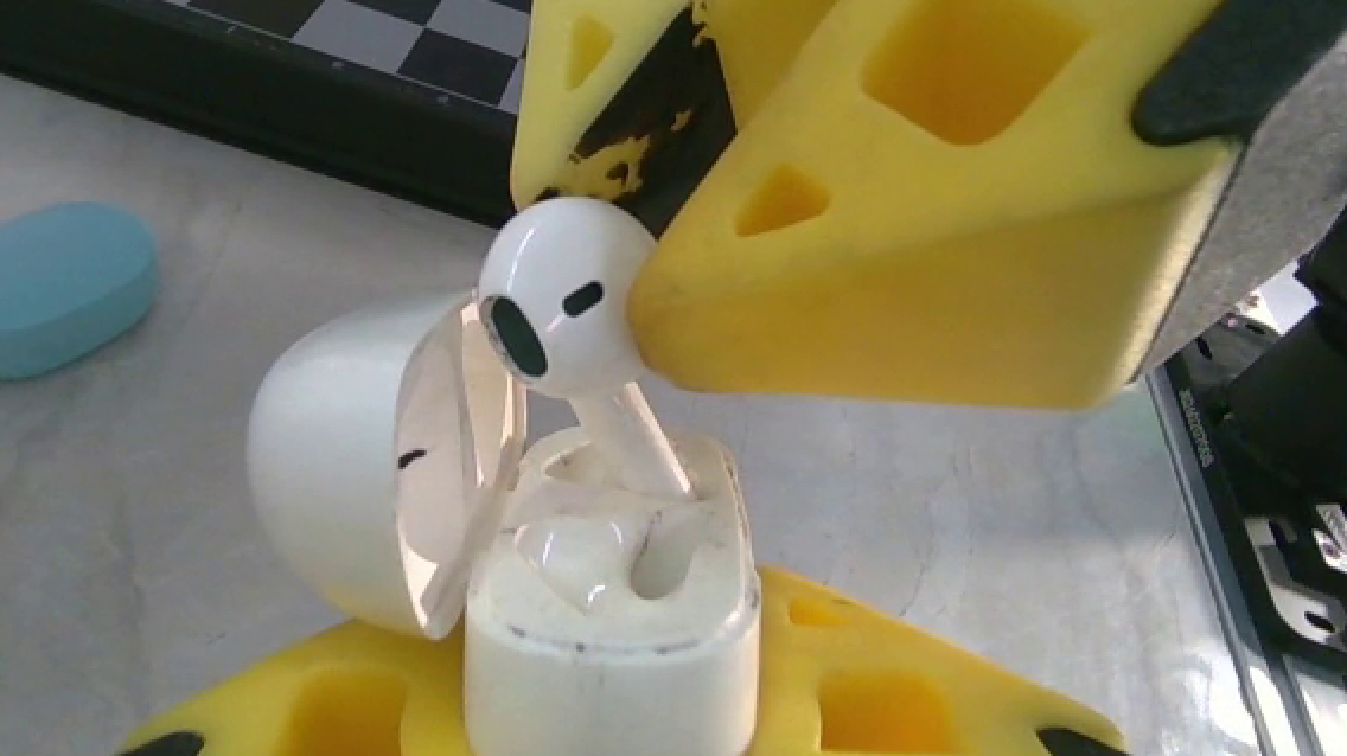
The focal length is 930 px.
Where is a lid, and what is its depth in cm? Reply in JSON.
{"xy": [387, 430], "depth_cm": 5.9}
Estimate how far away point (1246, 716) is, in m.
0.292
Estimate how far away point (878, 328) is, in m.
0.063
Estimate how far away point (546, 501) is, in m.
0.072
